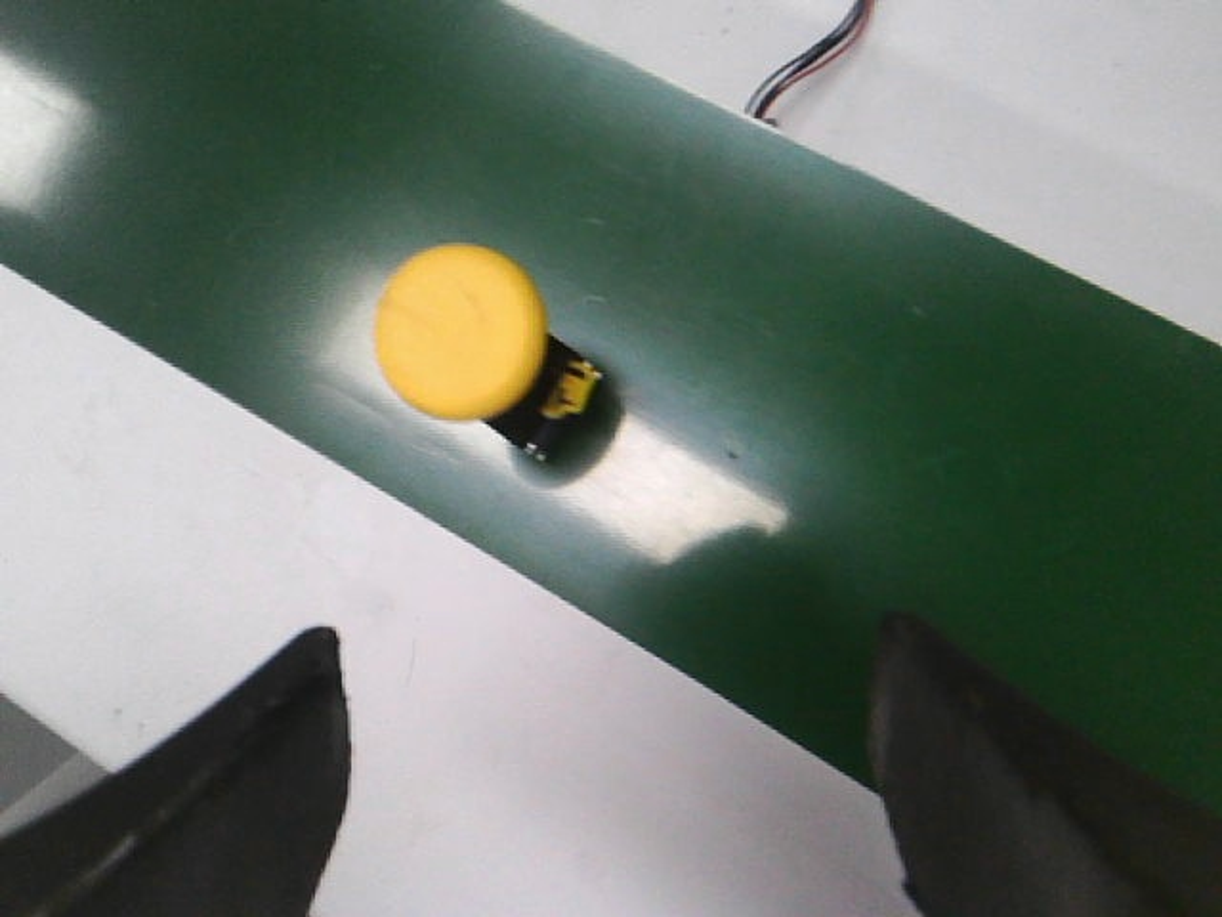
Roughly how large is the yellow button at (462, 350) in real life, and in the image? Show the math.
Actual size ≈ 3.3 cm
Opposite edges: (462, 245), (462, 419)
Size in pixels = 419 - 245 = 174 px
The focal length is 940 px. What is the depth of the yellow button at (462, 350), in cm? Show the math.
Distance from the camera = focal length · actual size / size in pixels = 940 · 3.3 / 174 = 17.8 cm
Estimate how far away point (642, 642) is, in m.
0.260
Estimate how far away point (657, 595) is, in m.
0.261
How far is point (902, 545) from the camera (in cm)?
25.5
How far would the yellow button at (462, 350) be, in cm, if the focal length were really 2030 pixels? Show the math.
Distance from the camera = focal length · actual size / size in pixels = 2030 · 3.3 / 174 = 38.5 cm
